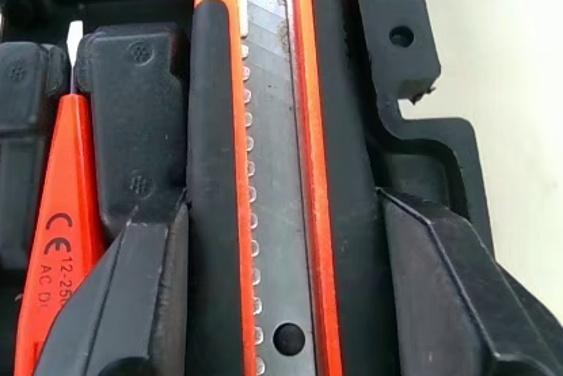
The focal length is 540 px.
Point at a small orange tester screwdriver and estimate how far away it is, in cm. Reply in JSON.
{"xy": [69, 239], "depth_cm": 10.0}
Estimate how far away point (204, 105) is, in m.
0.097
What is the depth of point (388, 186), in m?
0.095
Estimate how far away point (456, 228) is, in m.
0.074
